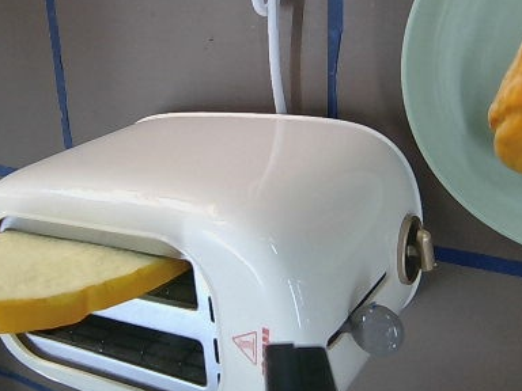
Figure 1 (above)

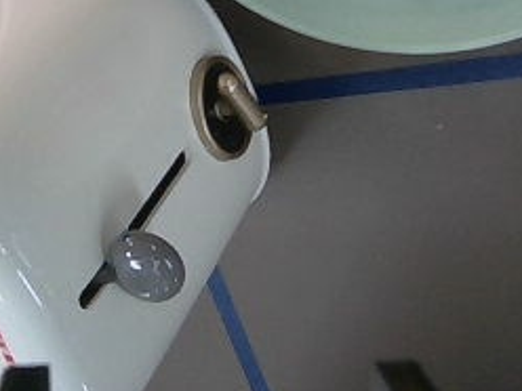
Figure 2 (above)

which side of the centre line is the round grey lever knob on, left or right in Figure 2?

left

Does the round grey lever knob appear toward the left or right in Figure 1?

right

